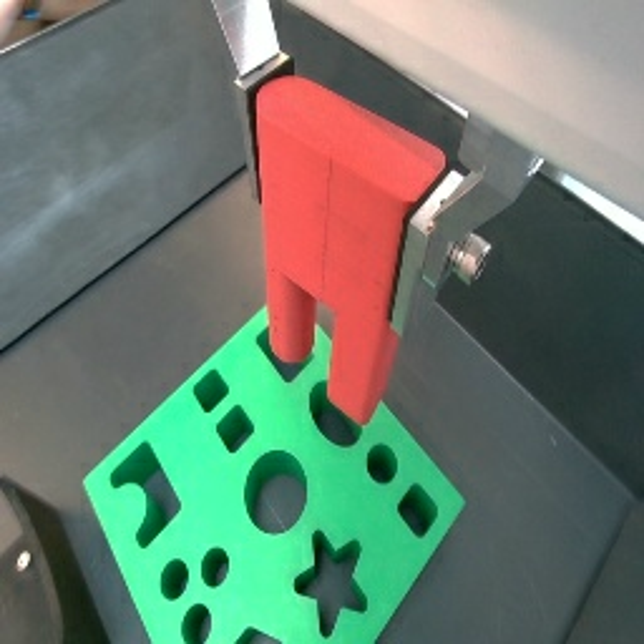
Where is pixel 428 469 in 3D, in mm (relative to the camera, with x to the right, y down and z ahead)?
(98, 95, 336)

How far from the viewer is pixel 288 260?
0.153 m

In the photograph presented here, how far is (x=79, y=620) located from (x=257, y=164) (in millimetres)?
319

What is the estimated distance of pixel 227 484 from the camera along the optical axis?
0.334m

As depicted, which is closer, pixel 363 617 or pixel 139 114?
pixel 363 617

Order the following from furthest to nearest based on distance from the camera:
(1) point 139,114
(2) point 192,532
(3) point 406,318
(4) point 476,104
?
1. (1) point 139,114
2. (2) point 192,532
3. (3) point 406,318
4. (4) point 476,104

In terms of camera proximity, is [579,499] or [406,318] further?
[579,499]

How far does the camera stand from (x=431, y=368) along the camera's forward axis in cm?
43.1

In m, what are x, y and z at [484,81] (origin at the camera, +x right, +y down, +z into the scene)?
(0.031, -0.033, 0.070)

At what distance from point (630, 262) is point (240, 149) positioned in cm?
46.8

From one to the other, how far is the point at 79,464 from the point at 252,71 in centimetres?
38.1

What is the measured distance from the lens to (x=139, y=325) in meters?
0.464

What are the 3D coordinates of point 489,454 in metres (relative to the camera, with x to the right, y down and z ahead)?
(0.174, 0.099, 0.390)

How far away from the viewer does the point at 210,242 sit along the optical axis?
51.8 centimetres

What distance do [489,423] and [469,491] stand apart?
0.061 metres

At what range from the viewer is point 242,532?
12.50 inches

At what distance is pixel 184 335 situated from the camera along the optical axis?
457 millimetres

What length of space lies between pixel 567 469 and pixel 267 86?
0.401m

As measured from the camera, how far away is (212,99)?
60.5 cm

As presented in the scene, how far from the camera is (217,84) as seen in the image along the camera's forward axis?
616 mm

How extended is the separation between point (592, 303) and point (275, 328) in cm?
28.3

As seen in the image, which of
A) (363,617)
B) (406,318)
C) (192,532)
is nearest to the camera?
(406,318)

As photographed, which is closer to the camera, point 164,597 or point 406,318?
point 406,318
